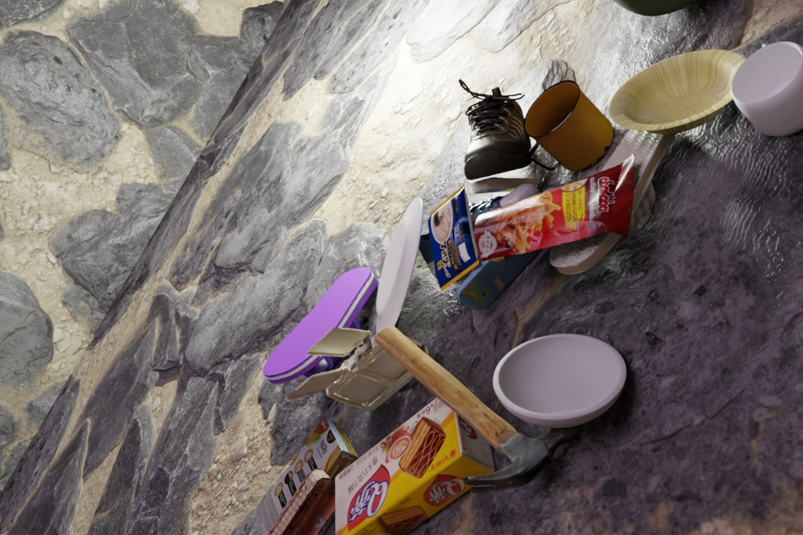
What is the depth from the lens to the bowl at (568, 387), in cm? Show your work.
Edges: (492, 381), (626, 381)
Physical size across the view ≈ 15.1 cm
Size in the image = 626 - 492 = 134 px
Focal length ≈ 760 px
Depth = focal length * physical size / size in the image = 760 * 15.1 / 134 = 85.6 cm
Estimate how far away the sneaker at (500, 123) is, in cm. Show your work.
Edges: (495, 87), (495, 174)
Physical size across the view ≈ 13.1 cm
Size in the image = 174 - 87 = 87 px
Depth = focal length * physical size / size in the image = 760 * 13.1 / 87 = 114.4 cm
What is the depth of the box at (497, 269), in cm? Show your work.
Edges: (514, 188), (490, 305)
Physical size across the view ≈ 17.2 cm
Size in the image = sqrt((514 - 490)^2 + (305 - 188)^2) = 119 px
Depth = focal length * physical size / size in the image = 760 * 17.2 / 119 = 109.8 cm
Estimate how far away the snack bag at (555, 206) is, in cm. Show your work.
Edges: (477, 254), (633, 193)
Physical size across the view ≈ 21.2 cm
Size in the image = sqrt((633 - 477)^2 + (254 - 193)^2) = 168 px
Depth = focal length * physical size / size in the image = 760 * 21.2 / 168 = 95.9 cm
